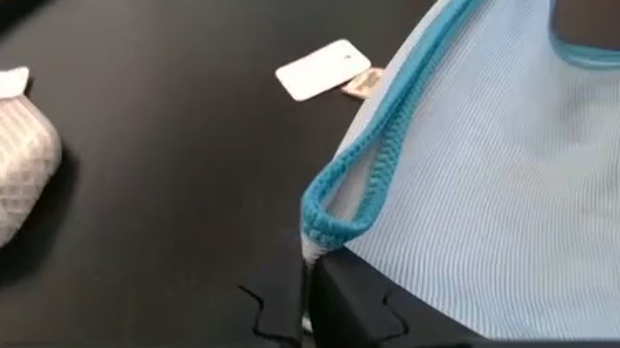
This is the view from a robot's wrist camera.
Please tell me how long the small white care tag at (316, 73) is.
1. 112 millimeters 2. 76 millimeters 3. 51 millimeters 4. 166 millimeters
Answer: 3
